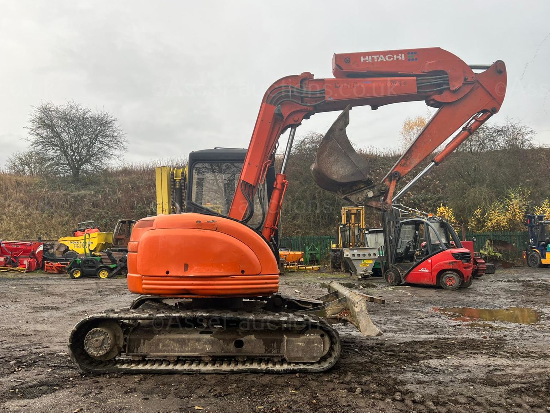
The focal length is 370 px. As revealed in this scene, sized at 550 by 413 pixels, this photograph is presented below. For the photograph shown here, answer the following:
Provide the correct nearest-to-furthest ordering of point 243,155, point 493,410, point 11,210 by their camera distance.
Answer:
point 493,410 → point 243,155 → point 11,210

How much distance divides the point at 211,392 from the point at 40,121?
2901cm

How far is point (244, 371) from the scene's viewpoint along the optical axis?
12.6 ft

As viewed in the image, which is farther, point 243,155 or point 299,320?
point 243,155

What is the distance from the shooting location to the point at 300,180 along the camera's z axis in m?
23.8

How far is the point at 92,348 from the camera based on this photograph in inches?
155

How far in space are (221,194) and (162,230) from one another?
1.06 m

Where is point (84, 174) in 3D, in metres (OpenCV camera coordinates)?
(-14.54, -2.45, 28.41)

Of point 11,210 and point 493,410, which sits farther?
point 11,210

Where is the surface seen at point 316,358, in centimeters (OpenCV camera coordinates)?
(44, 160, 394)

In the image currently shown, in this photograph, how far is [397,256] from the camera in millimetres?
11793

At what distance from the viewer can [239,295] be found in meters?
3.85

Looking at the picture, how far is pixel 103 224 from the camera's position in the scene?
82.1 feet

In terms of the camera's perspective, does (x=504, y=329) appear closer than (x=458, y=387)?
No

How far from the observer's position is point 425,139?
6.35m

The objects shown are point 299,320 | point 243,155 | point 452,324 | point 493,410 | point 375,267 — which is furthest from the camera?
point 375,267

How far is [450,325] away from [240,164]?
14.2 ft

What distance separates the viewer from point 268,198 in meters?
4.96

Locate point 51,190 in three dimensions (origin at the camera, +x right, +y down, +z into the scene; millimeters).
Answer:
(-16254, -1161, 27076)

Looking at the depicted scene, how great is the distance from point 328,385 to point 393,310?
4.29 m

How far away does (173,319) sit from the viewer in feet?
13.3

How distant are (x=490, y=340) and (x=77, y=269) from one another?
14.5 m

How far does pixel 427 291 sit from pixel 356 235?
706cm
